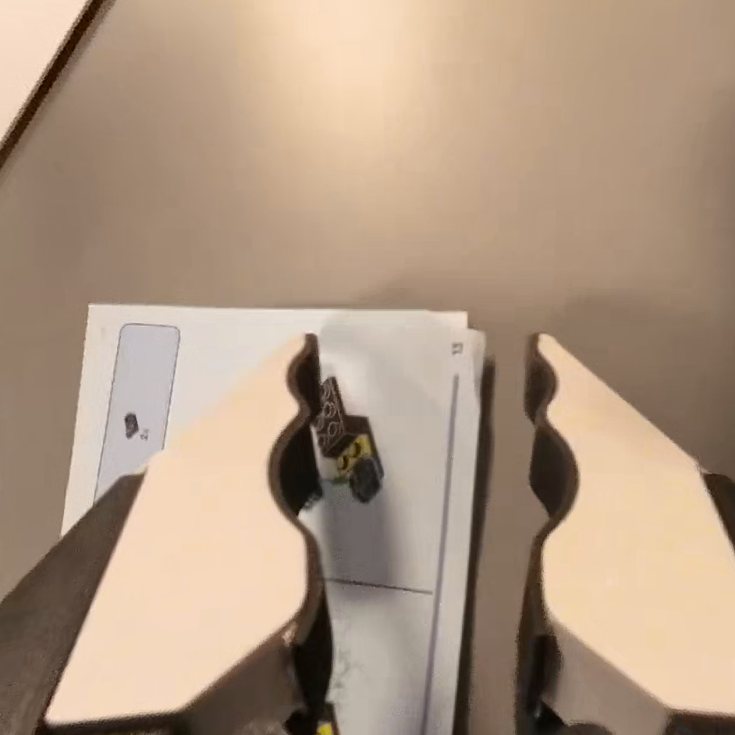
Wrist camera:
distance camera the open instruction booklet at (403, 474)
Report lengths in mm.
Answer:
153 mm
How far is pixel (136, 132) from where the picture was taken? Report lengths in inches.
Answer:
7.4 in
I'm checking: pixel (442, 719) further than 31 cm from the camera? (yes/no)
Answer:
no
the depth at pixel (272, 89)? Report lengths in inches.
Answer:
7.1 in
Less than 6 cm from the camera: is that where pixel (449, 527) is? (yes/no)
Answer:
no
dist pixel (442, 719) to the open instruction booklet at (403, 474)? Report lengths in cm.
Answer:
5.8 cm
